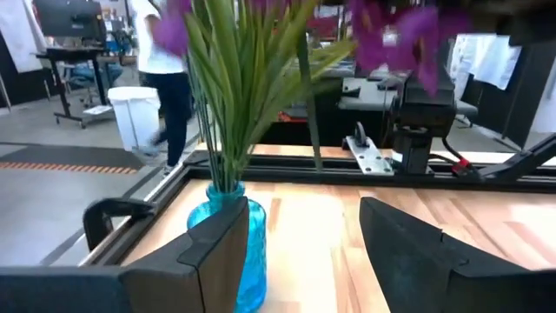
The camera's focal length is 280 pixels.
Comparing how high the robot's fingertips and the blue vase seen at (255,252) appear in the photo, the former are higher.
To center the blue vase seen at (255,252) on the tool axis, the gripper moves 2.9 cm to the left and 8.7 cm down.
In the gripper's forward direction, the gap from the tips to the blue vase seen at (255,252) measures 8.3 cm.
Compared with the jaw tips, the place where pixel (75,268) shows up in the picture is lower.
